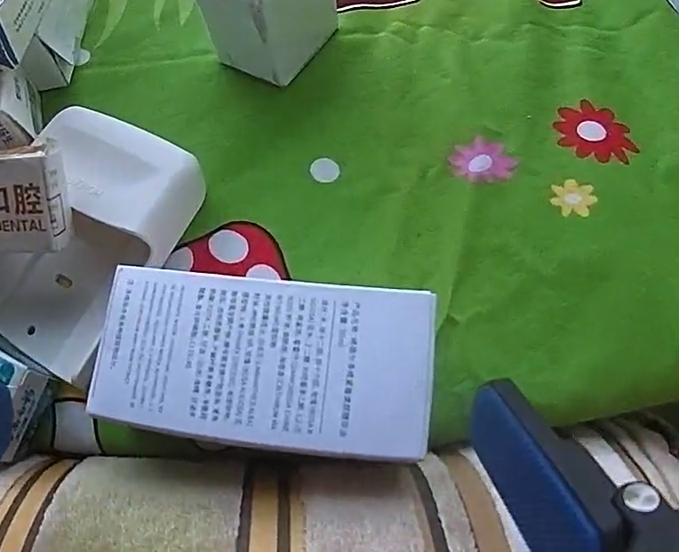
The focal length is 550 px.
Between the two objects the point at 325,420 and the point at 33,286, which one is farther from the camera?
the point at 33,286

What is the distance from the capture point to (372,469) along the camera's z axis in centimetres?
14.9

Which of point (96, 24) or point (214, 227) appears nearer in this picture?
point (214, 227)

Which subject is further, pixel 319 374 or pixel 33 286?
pixel 33 286

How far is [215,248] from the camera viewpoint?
0.176 meters

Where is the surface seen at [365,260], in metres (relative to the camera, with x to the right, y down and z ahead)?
(0.008, -0.005, 0.174)

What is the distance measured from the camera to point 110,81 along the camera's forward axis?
199 mm

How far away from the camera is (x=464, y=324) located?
0.549 ft

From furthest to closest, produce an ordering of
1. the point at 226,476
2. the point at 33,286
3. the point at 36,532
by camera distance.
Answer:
the point at 33,286 → the point at 226,476 → the point at 36,532

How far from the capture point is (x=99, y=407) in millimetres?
123

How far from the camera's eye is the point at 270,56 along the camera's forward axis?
0.179 m

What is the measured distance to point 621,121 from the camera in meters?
0.192

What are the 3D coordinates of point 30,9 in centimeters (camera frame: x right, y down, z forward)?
(-10.7, -9.4, 15.4)

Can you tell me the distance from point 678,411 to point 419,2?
0.648 ft

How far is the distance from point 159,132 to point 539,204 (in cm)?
14.0

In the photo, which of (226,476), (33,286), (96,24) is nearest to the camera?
(226,476)

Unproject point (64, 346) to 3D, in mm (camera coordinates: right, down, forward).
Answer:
(-86, 24, 158)

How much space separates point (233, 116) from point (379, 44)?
0.218ft

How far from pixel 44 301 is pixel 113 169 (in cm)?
5.3

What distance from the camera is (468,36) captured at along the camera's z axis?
0.206 m

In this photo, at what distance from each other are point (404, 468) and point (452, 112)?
124 mm

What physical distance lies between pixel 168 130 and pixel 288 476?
5.10 inches

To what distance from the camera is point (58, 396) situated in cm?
15.7
